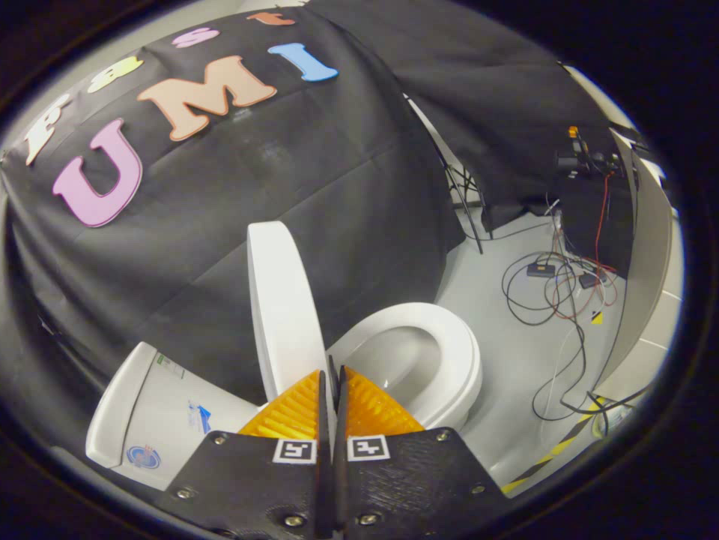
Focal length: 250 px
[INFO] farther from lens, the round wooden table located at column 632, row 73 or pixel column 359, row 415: Not visible
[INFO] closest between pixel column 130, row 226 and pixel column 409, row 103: Pixel column 130, row 226
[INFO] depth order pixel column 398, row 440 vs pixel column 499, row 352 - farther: Pixel column 499, row 352
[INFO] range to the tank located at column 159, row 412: 204 mm
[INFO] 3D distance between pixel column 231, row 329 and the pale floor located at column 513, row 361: 910 mm
